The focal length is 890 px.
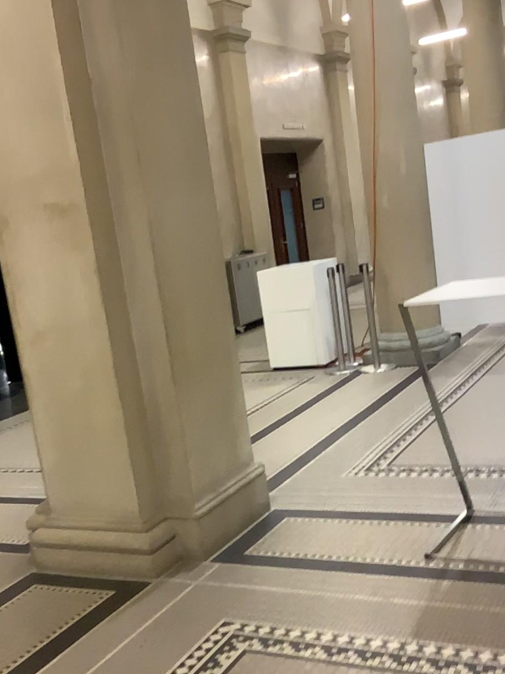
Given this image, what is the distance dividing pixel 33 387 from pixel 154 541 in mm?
905

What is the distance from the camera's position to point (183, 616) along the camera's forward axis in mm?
3533

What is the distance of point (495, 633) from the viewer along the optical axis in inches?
124

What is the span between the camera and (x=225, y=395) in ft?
14.5

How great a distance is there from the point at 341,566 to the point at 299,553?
10.5 inches

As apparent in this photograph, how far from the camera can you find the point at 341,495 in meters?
4.77

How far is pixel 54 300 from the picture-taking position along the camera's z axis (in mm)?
3932

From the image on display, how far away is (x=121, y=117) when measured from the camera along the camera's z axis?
12.9ft

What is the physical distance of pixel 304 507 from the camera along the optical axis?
4658mm

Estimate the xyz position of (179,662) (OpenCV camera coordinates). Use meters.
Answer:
(-0.26, 1.18, 3.16)

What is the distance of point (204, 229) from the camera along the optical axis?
430 centimetres

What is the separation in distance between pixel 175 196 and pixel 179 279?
380 mm

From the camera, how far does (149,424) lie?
405cm

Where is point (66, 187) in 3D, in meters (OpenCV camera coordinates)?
(-0.81, -0.65, 3.86)

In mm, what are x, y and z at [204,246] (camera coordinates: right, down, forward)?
(-233, -437, 4308)
